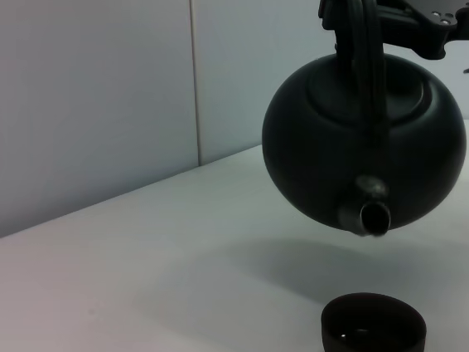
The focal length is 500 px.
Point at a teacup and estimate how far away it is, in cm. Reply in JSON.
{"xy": [373, 332], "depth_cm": 28.1}
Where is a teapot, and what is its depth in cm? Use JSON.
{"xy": [365, 154], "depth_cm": 25.9}
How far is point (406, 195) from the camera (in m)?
0.263
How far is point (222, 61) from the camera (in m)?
0.616
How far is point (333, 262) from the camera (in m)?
0.375
